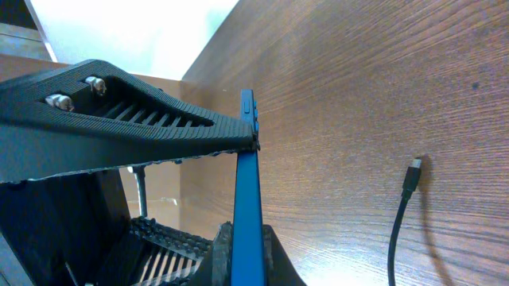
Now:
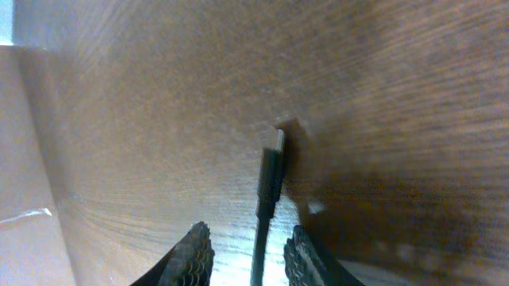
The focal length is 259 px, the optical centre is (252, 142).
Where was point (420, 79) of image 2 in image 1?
[493, 146]
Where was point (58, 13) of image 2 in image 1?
[246, 72]
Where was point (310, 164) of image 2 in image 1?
[433, 177]
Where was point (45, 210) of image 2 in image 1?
[174, 200]
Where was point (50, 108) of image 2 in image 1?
hidden
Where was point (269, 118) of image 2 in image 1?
[412, 154]
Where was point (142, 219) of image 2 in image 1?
[291, 207]
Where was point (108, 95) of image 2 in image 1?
[282, 127]
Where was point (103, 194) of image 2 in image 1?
hidden
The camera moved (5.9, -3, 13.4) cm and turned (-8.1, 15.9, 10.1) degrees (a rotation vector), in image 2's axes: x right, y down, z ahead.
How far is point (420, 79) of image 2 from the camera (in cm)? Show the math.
Same point in image 1: (493, 146)
Lens distortion: small
Without the rotation = (493, 146) rotated by (8.1, -15.9, -10.1) degrees = (382, 82)
Shift in x = 382 − 420 = -38 px
Pixels from centre = 382 − 252 = 130 px
Depth = (focal length × move right − pixels from centre × move ahead) ÷ shift = (259 × 5.9 − 130 × 13.4) ÷ (-38) = (1528.1 − 1742) ÷ (-38) = -213.9 ÷ (-38) = 5.6 cm
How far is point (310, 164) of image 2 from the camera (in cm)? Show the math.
Same point in image 1: (433, 177)
Lens distortion: small
Without the rotation = (433, 177) rotated by (8.1, -15.9, -10.1) degrees = (341, 116)
Shift in y = 116 − 164 = -48 px
Pixels from centre = 116 − 142 = -26 px
Depth = (focal length × move down − pixels from centre × move ahead) ÷ shift = (259 × (-3) − (-26) × 13.4) ÷ (-48) = (-777 − (-348.4)) ÷ (-48) = -428.6 ÷ (-48) = 8.9 cm
